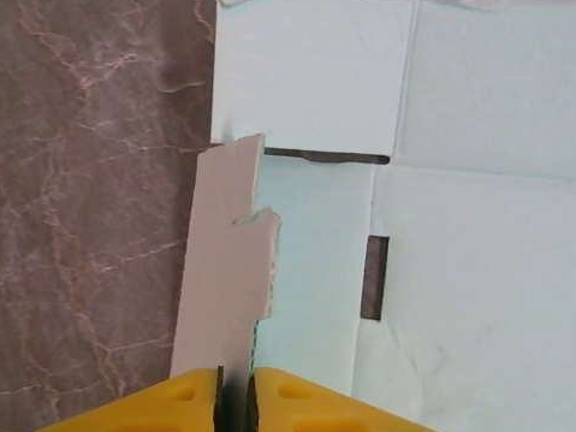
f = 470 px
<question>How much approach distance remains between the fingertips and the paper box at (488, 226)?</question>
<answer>3.0 centimeters more.</answer>
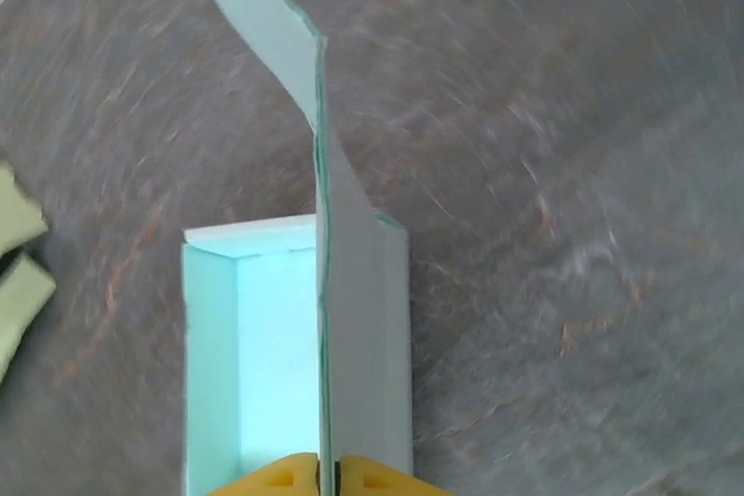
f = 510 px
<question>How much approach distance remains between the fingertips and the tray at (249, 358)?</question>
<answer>16.5 centimeters more.</answer>
